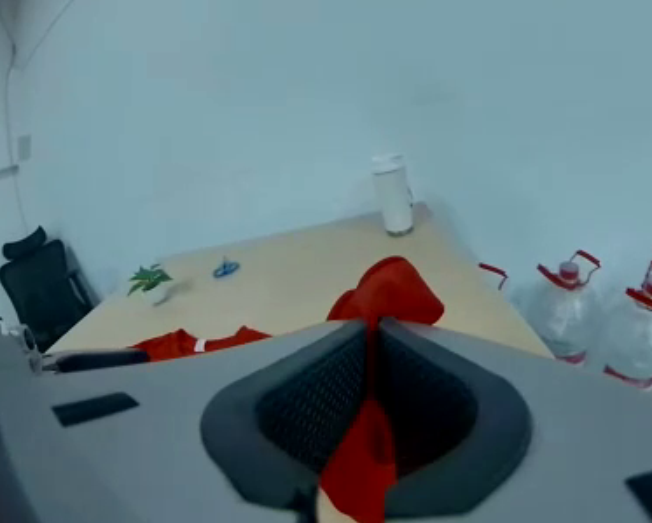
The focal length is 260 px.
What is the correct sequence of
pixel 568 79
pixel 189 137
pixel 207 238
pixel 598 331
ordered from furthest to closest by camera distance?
pixel 207 238 > pixel 189 137 > pixel 598 331 > pixel 568 79

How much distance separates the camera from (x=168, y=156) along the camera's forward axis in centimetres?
95.1

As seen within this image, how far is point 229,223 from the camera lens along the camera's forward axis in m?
1.017

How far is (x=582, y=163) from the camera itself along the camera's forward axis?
569mm

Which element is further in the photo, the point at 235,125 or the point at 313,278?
the point at 235,125

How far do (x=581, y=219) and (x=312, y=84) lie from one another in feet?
3.360

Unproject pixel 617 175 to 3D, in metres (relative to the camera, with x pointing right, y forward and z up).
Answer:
(0.986, 0.543, 0.224)

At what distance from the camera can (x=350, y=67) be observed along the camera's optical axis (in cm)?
62.9

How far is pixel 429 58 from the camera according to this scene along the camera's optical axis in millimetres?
557

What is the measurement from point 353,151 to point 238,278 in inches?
19.26

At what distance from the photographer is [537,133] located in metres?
0.573

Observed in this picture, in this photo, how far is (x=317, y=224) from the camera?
0.857 metres

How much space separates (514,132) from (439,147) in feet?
0.797

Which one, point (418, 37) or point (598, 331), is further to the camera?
point (598, 331)

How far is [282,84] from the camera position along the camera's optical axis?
705 mm

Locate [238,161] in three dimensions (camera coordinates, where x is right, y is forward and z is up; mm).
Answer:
(-316, 878, 334)

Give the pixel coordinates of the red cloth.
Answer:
(387, 292)

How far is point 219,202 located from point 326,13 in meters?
0.758
